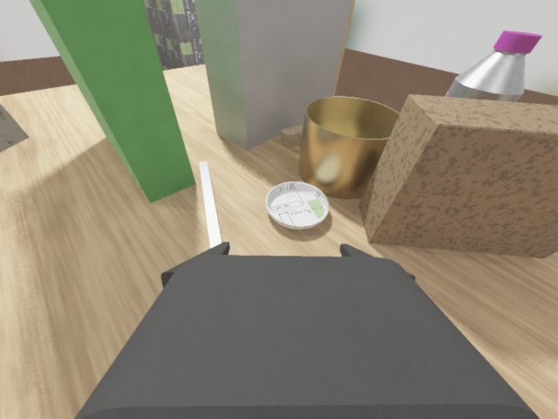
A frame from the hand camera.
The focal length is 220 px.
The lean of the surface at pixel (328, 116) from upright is 0 degrees.
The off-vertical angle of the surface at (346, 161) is 0 degrees.
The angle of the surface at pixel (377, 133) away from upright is 1 degree.
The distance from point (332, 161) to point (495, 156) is 114 millimetres.
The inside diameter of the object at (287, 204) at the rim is 61 millimetres.
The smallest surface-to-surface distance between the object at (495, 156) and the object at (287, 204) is 36 millimetres.
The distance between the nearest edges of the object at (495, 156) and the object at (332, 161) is 11 millimetres.
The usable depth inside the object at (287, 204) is 9 millimetres.
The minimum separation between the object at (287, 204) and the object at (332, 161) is 8 millimetres.
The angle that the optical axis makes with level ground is 46 degrees.
